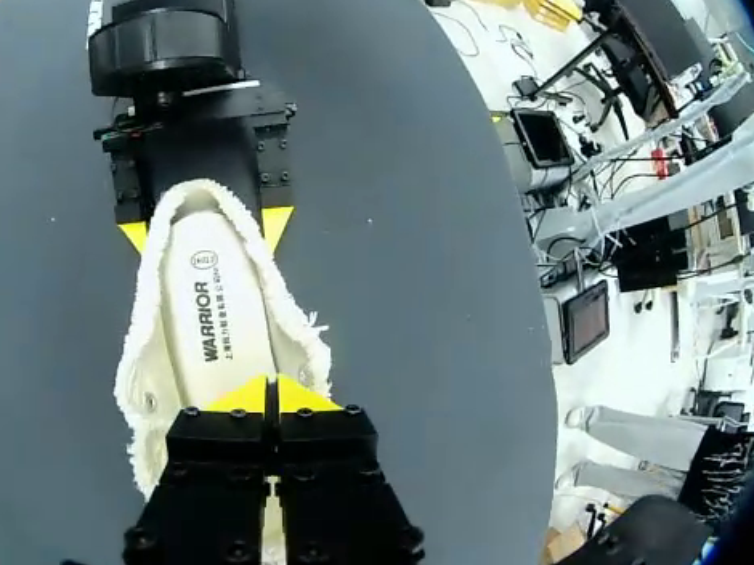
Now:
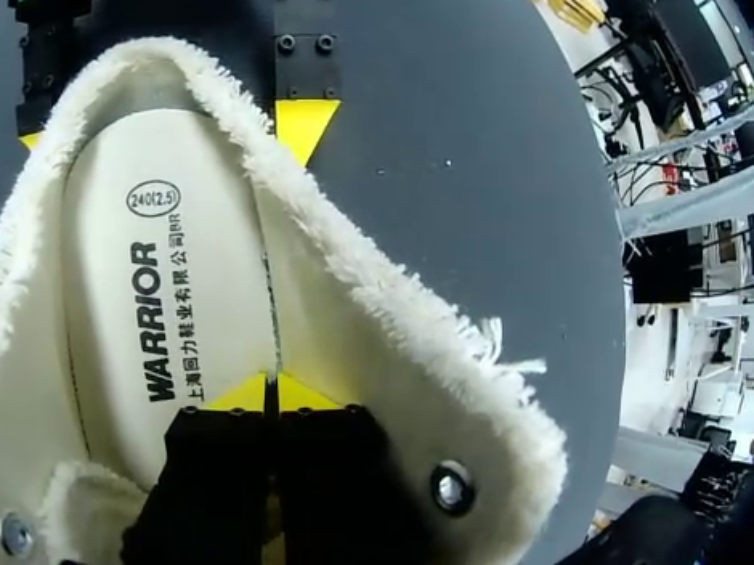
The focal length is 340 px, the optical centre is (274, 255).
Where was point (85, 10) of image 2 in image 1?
[143, 142]
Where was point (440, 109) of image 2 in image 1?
[365, 184]
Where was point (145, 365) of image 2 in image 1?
[203, 342]
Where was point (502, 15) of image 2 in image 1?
[429, 86]
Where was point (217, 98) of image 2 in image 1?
[234, 215]
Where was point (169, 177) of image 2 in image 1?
[211, 248]
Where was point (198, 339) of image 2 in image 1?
[229, 328]
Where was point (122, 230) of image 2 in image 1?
[189, 276]
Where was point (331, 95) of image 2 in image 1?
[289, 205]
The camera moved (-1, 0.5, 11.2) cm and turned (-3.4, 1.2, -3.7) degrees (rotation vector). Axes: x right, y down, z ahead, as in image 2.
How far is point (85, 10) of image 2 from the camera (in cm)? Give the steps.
Same point in image 1: (143, 142)
Lens distortion: too large to triangulate
Depth by eye ≈ 10.0 cm
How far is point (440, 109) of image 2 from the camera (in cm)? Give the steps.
Same point in image 1: (365, 184)
Lens distortion: too large to triangulate
Depth by eye ≈ 13.9 cm
